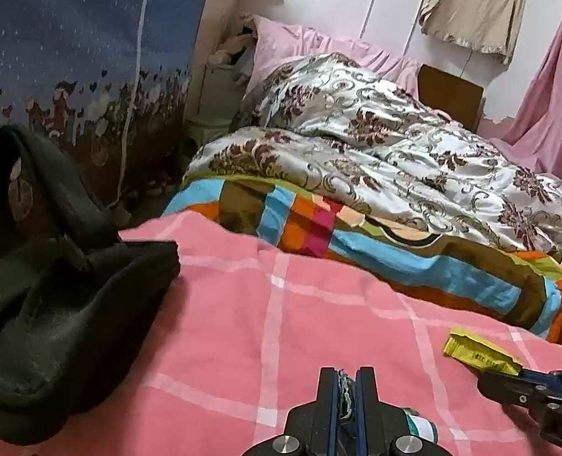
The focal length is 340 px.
<question>Compute the norm of the vector from the spot at column 407, row 426 to the spot at column 277, row 21. Measure in meters. Digits only.</question>
<answer>2.59</answer>
<question>For this image, determine the depth of the spot at column 187, row 157. Measure in meters. Digits only.</question>
<answer>1.74</answer>
<question>What's the distance to the spot at column 79, row 402 from the camera position? Measure in meters. Digits only.</question>
<answer>0.11</answer>
<question>Relative to the camera, is the spot at column 277, row 21 nearer than the spot at column 407, row 426?</question>
<answer>No</answer>
<question>What's the distance between the spot at column 347, row 2 and the spot at column 187, row 157? Measure in meters. Digits only.</question>
<answer>1.61</answer>
